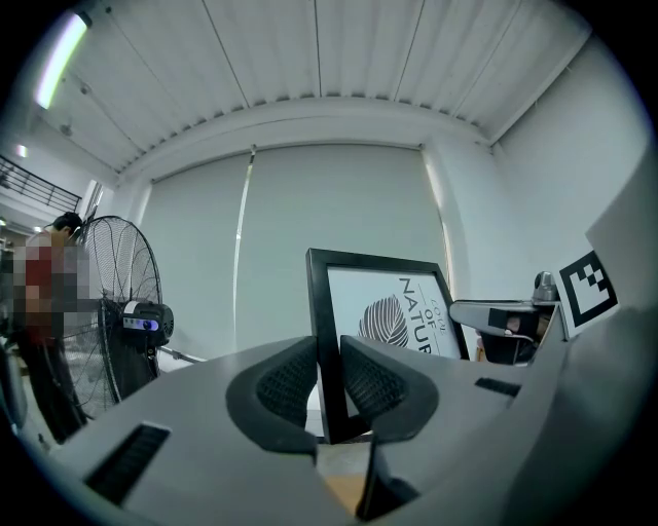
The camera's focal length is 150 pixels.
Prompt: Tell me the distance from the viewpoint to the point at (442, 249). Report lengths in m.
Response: ~1.33 metres

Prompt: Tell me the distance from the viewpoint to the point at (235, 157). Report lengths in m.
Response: ~1.55 metres

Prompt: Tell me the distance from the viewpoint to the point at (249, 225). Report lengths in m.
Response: ~1.38 metres

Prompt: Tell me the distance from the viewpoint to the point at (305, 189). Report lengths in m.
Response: ~1.43 metres

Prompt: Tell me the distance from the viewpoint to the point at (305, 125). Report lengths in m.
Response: ~1.39 metres

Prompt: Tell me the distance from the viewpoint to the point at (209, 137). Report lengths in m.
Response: ~1.31 metres

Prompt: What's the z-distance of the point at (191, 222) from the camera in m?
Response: ~1.42 metres

